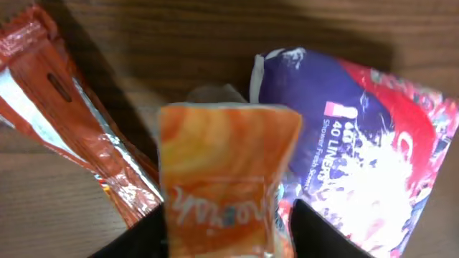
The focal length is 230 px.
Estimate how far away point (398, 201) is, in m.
0.125
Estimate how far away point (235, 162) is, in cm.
7.3
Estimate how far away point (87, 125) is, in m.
0.114
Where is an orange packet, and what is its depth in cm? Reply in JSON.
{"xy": [226, 172], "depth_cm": 7.3}
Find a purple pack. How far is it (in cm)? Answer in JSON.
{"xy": [358, 144], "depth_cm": 10.7}
